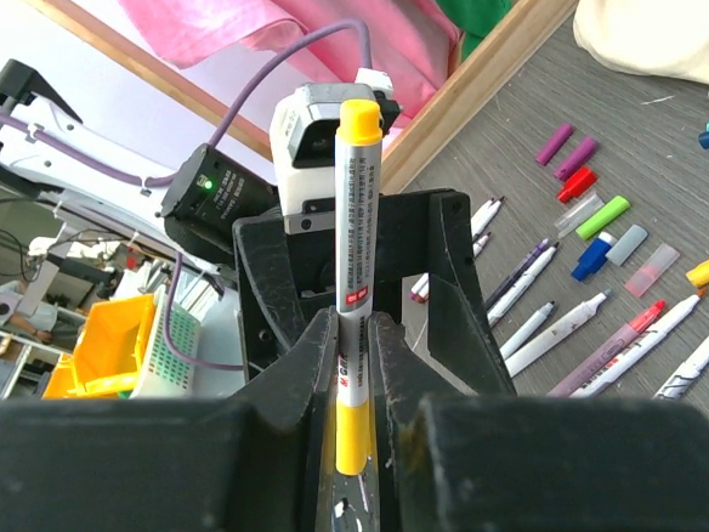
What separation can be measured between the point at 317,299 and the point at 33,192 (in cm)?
36.1

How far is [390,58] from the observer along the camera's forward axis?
22.34 inches

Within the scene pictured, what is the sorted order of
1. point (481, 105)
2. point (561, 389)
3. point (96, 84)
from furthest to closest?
point (96, 84), point (481, 105), point (561, 389)

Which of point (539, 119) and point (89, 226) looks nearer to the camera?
point (539, 119)

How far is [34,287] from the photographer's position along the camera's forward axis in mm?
878

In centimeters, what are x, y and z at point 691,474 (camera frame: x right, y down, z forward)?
(2.2, 1.4, 3.1)

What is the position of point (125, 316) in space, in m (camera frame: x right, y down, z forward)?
(-0.447, 0.099, 0.935)

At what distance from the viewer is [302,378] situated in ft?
0.292

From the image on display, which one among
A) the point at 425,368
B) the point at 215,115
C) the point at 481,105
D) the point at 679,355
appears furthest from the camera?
the point at 215,115

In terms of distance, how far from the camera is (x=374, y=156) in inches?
4.45

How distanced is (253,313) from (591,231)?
27.2 centimetres

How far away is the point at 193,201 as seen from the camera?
0.927 ft

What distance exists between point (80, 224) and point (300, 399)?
2.980ft

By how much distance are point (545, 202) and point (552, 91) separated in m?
0.137

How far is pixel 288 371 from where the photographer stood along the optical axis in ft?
0.305

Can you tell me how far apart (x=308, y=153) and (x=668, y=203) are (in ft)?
0.876

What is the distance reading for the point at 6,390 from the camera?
370.9cm

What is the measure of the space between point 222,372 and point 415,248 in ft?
2.001

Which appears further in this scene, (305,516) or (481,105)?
(481,105)

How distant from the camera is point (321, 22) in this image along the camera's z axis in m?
0.518

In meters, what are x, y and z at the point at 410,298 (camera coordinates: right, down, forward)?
(0.061, 0.034, 0.511)

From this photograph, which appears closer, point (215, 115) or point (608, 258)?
point (608, 258)

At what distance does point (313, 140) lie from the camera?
0.227m
